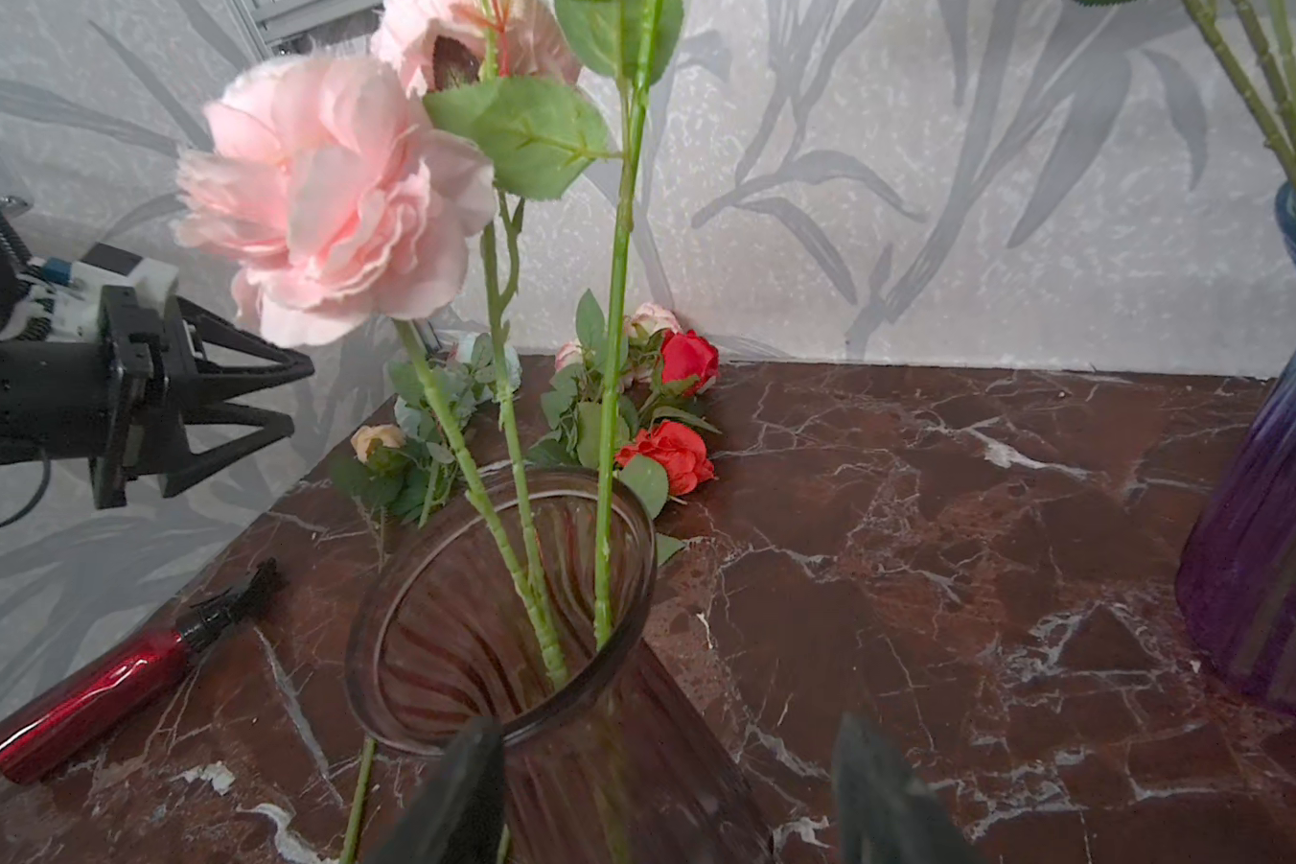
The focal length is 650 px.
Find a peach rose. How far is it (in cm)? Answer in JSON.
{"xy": [343, 197], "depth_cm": 15.4}
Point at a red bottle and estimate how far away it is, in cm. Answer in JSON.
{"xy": [145, 665], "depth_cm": 49.1}
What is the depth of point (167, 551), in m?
0.679
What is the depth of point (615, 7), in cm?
17.6
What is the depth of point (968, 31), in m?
0.460
